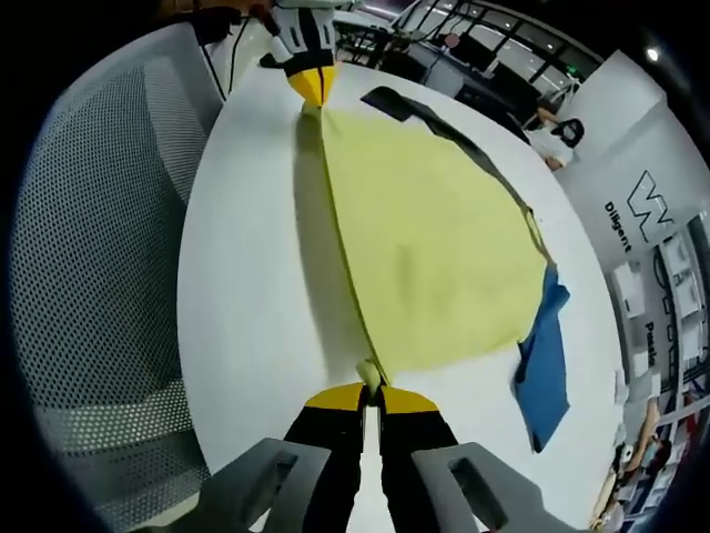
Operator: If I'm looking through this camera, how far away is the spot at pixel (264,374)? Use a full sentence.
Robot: The spot at pixel (264,374) is at a depth of 13.4 cm.
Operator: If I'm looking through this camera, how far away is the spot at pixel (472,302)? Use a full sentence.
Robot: The spot at pixel (472,302) is at a depth of 21.7 cm.
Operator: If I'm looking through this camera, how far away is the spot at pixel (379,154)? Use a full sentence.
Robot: The spot at pixel (379,154) is at a depth of 25.8 cm.
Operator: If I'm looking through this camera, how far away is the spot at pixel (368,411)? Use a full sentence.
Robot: The spot at pixel (368,411) is at a depth of 14.8 cm.
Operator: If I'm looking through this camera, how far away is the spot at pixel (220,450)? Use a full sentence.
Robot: The spot at pixel (220,450) is at a depth of 10.0 cm.
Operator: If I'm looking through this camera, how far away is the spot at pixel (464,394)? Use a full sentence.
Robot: The spot at pixel (464,394) is at a depth of 18.0 cm.
